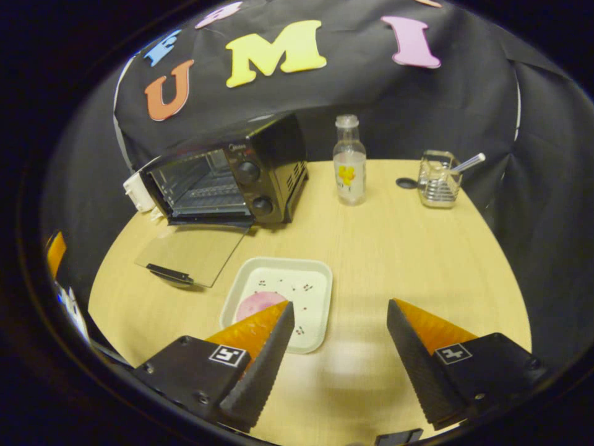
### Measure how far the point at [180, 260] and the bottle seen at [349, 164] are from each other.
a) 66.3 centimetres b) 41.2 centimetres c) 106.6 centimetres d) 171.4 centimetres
b)

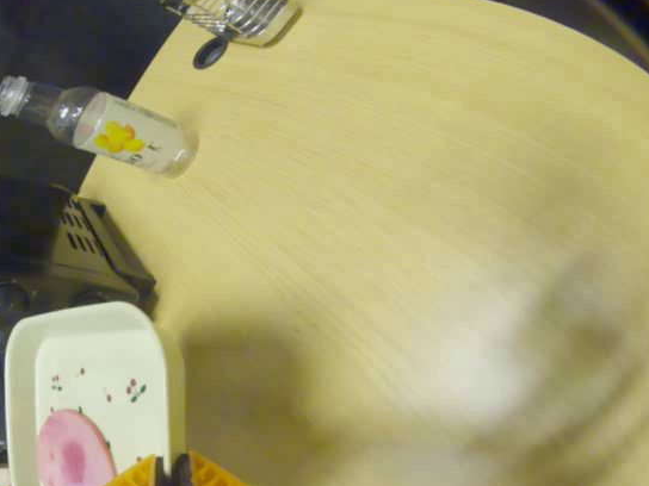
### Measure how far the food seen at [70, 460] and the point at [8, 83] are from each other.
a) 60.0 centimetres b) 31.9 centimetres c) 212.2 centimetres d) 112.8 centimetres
b)

